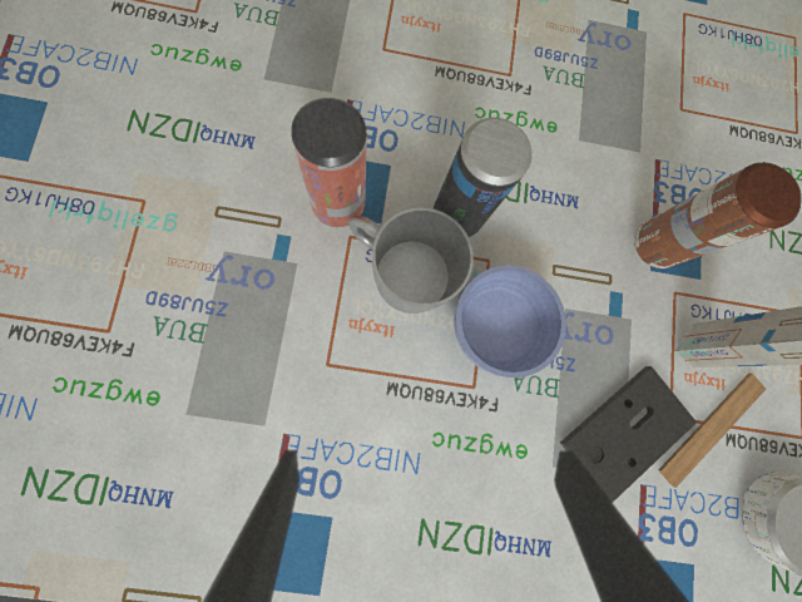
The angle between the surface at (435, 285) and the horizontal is 0°.
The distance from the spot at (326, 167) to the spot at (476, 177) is 107 mm.
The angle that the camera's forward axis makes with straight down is 11°.
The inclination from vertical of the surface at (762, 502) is 0°.
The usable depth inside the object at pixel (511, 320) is 36 mm.
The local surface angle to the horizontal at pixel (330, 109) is 0°.
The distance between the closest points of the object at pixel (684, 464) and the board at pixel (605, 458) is 9 mm.
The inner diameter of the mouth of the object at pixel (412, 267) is 79 mm.
